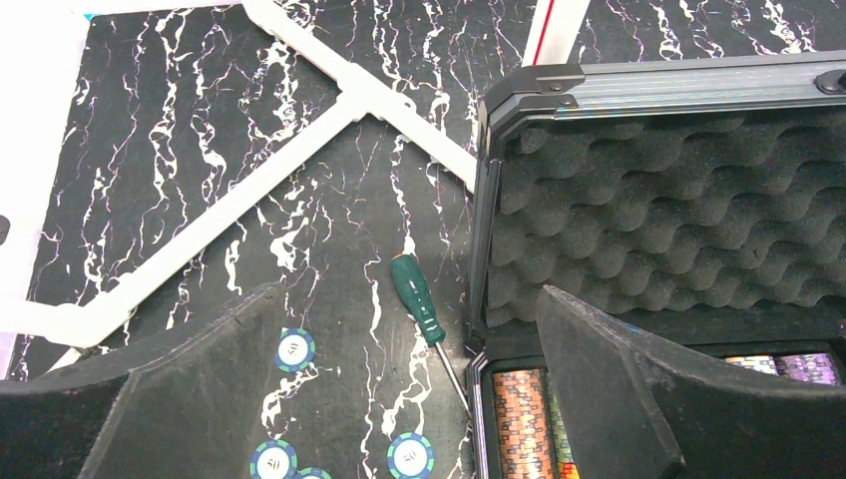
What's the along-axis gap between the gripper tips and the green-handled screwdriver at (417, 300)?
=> 13.0cm ahead.
